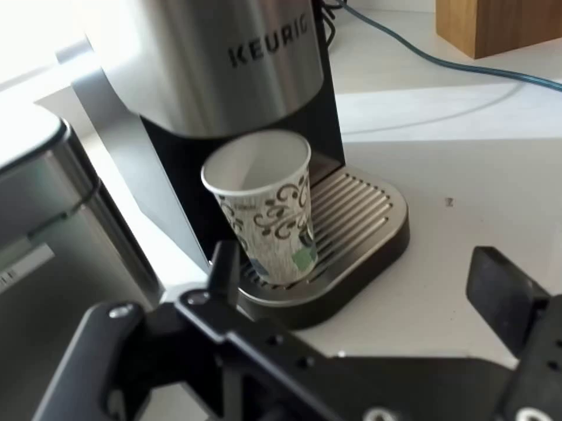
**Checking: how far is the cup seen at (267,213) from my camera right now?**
approximately 13.0 inches

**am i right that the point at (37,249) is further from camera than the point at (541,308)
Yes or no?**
yes

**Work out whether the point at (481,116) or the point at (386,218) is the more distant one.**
the point at (481,116)

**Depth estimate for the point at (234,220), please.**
approximately 13.5 inches

